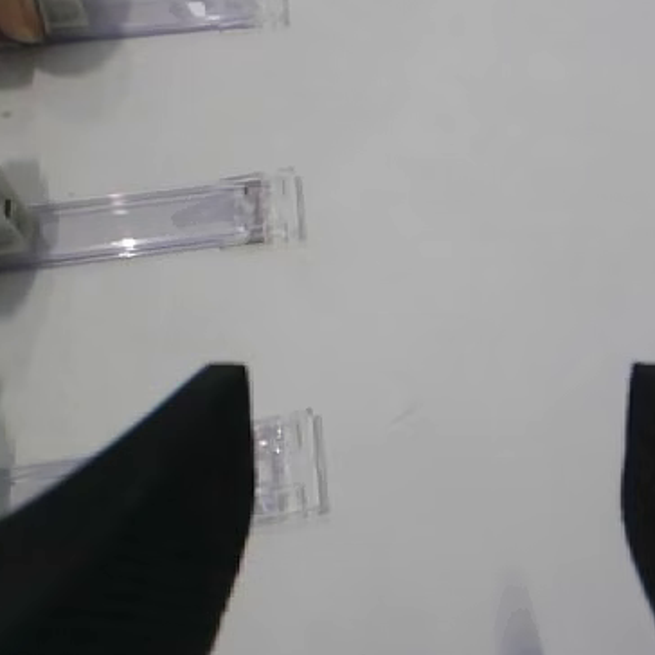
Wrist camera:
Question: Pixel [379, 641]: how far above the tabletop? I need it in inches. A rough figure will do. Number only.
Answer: 0

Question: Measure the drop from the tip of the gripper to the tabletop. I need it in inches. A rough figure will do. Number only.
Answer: 8

